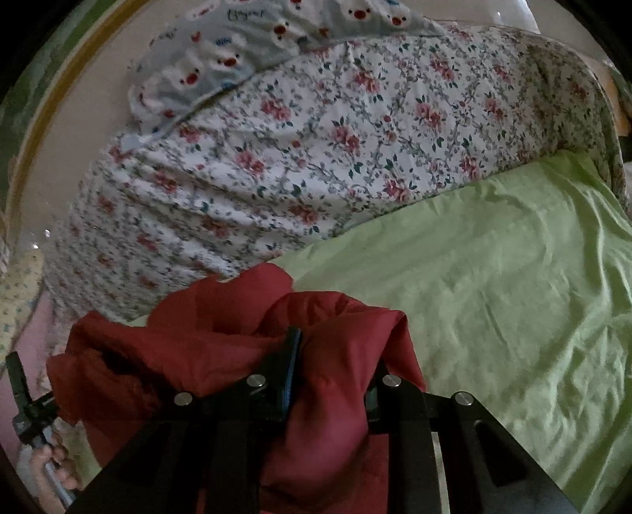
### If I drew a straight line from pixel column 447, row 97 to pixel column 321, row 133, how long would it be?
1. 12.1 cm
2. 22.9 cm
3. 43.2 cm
2.

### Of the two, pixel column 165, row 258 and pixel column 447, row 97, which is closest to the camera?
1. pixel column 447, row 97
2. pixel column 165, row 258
1.

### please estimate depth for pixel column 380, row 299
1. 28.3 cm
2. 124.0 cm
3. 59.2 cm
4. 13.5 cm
1.

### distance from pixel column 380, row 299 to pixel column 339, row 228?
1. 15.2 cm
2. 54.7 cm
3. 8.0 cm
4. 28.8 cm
1.

